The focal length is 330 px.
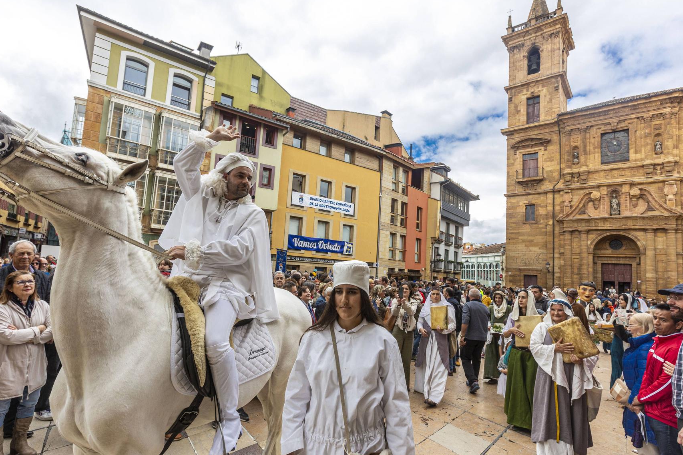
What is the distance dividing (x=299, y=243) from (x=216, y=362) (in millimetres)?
18570

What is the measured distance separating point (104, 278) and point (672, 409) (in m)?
4.51

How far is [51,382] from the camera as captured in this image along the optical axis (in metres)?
4.25

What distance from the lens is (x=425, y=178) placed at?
96.5 feet

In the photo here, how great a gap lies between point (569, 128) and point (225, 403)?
99.6 feet

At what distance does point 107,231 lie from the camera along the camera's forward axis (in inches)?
72.2

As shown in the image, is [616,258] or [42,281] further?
[616,258]

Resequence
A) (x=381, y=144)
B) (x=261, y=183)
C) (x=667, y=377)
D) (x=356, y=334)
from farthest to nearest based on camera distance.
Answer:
(x=381, y=144), (x=261, y=183), (x=667, y=377), (x=356, y=334)

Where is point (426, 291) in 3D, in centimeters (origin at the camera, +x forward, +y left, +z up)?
(1253, -325, -249)

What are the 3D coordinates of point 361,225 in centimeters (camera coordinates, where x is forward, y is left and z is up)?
(2366, -142, 12)

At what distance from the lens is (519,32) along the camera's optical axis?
28086 millimetres

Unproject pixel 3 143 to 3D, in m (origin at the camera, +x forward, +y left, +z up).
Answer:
(1.49, 1.54, 0.38)

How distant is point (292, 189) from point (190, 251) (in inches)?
749

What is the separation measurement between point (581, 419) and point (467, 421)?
1.57 m

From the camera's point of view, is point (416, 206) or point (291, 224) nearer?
point (291, 224)

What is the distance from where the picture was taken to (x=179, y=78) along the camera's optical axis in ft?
53.4

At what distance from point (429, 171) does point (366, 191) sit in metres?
8.42

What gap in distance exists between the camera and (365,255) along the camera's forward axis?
2354cm

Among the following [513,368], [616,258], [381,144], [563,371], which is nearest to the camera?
[563,371]

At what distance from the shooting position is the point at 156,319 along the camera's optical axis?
2.03m

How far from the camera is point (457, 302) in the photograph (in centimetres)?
744

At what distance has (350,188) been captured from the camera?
2355cm

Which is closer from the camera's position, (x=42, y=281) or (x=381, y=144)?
(x=42, y=281)
